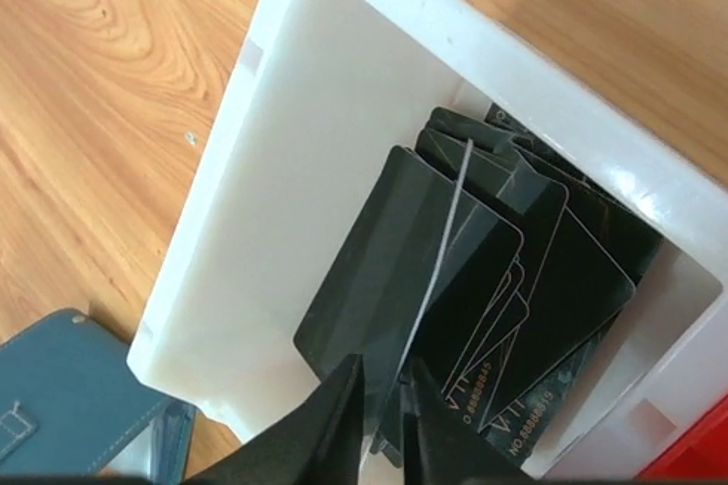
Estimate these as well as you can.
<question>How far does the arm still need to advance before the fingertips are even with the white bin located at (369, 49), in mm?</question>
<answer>65</answer>
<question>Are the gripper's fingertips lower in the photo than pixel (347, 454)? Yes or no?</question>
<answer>no</answer>
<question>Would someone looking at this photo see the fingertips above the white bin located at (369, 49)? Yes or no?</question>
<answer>no</answer>
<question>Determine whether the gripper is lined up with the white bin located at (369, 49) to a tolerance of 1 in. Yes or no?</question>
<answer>no</answer>
